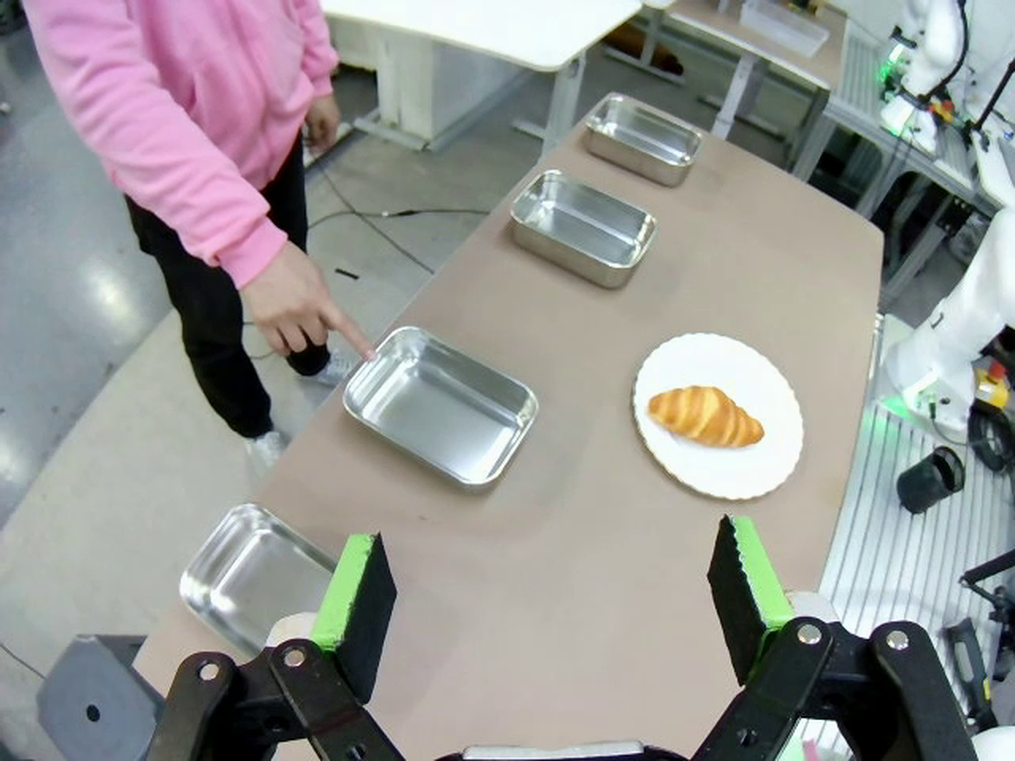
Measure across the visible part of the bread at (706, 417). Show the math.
Real size ≈ 6.6 cm
Endpoints: (706, 387), (706, 444)
Size in the image = 444 − 387 = 57 px
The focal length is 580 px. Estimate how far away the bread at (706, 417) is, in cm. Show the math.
Depth = focal length × real size ÷ size in the image = 580 × 6.6 ÷ 57 = 67.2 cm
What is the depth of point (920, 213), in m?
2.099
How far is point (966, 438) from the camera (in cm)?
84.9
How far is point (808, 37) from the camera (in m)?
1.385
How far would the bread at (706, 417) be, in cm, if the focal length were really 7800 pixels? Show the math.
Depth = focal length × real size ÷ size in the image = 7800 × 6.6 ÷ 57 = 903.2 cm
